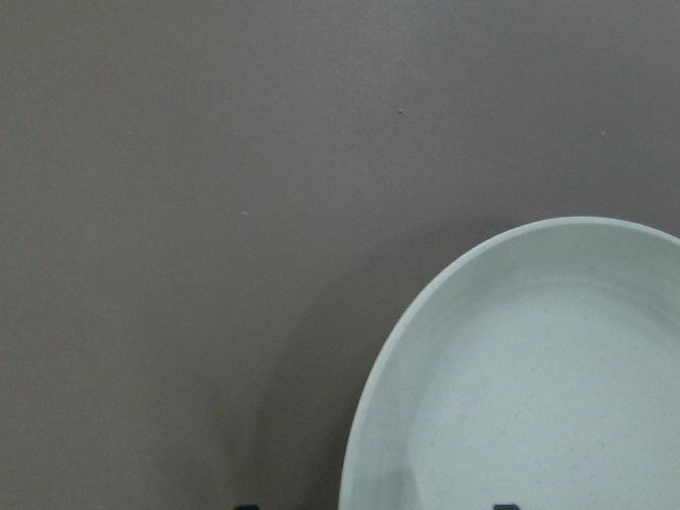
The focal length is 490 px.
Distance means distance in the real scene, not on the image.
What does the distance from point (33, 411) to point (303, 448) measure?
3.29 inches

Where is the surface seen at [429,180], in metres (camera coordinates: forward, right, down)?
(0.200, 0.036, -0.032)

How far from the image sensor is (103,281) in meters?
0.16

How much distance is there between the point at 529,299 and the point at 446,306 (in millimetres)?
39

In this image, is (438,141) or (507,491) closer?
(507,491)

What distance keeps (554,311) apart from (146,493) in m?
0.15

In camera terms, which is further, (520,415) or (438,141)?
(438,141)

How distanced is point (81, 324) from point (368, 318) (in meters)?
0.10

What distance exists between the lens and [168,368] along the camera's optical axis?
160 mm

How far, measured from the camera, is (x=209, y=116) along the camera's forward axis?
0.609 ft

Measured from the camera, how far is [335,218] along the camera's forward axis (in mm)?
187

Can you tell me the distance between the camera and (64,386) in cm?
15.2

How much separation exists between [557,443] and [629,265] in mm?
72

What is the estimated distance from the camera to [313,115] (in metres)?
0.20

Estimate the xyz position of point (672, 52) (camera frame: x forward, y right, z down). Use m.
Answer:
(0.252, 0.170, -0.105)

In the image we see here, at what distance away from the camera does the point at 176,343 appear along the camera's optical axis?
0.16m

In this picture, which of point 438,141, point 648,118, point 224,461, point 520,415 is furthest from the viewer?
point 648,118

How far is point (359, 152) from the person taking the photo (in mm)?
196

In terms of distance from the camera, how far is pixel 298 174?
18.8 centimetres

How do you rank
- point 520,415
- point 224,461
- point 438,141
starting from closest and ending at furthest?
point 224,461 → point 520,415 → point 438,141

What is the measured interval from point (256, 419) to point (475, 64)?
0.17 m

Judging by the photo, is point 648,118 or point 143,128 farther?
point 648,118

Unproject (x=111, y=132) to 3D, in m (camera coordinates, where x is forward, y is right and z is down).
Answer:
(0.175, -0.082, -0.045)
